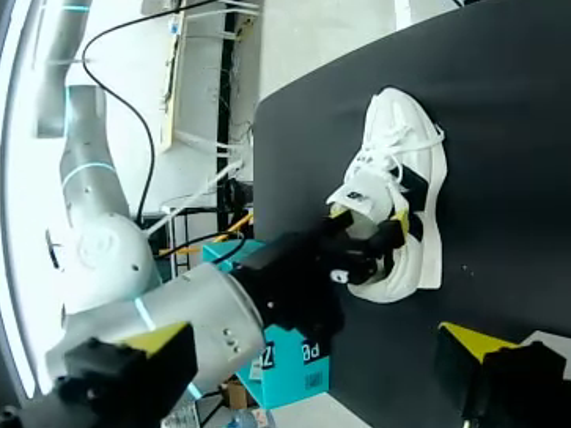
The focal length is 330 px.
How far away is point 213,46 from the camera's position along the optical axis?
10.778 feet

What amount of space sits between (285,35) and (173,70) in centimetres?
104.4

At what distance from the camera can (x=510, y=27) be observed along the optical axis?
0.279 metres

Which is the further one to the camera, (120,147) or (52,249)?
(120,147)

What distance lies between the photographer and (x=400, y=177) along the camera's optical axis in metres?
0.391

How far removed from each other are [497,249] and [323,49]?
192.7 cm

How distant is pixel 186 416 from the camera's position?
2921mm

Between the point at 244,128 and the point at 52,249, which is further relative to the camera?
the point at 244,128

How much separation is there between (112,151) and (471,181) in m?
3.208

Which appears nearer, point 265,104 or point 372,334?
point 372,334

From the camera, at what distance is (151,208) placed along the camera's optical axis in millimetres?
3108

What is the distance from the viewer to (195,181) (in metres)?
3.327

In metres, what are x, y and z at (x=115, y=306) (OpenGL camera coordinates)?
(-0.141, -0.075, -0.241)

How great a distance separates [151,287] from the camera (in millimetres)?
287

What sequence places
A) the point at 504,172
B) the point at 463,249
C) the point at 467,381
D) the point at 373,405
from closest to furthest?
the point at 467,381 → the point at 504,172 → the point at 463,249 → the point at 373,405

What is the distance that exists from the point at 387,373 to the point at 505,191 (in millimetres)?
359

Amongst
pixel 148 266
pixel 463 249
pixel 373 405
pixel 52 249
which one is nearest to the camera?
pixel 148 266

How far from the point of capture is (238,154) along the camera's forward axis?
3.208m

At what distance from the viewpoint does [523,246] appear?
0.299m

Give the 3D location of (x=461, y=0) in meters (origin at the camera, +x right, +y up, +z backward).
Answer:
(0.630, 0.790, -0.904)

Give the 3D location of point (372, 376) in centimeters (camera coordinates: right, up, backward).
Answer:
(15.2, -29.6, -53.5)

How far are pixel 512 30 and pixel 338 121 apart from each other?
35.8 cm

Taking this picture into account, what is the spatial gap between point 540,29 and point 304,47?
2104mm
